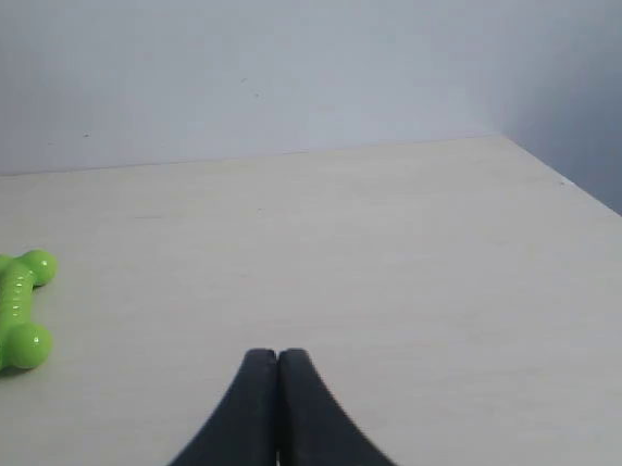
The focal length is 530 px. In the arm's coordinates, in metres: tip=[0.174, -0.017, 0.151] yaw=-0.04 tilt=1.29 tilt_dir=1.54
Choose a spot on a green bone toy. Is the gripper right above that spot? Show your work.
Green bone toy: pixel (9, 313)
Spot straight below the gripper: below the picture
Error right in the picture: about -0.191 m
Error up in the picture: about 0.204 m
Picture right, in the arm's axes = (cos(yaw), sin(yaw)) = (cos(-0.04), sin(-0.04)) = (0.999, -0.040)
Picture up, in the arm's axes = (-sin(yaw), cos(yaw)) = (0.040, 0.999)
Move = error right * picture right + error up * picture up = -0.191 * (0.999, -0.040) + 0.204 * (0.040, 0.999) = (-0.183, 0.211) m
Target = tip + move = (0.174, -0.017) + (-0.183, 0.211) = (-0.009, 0.194) m
Distance to move = sqrt((-0.183)^2 + 0.211^2) = 0.279 m
Lined up (within 0.02 m)? 0.279 >= 0.02, so no
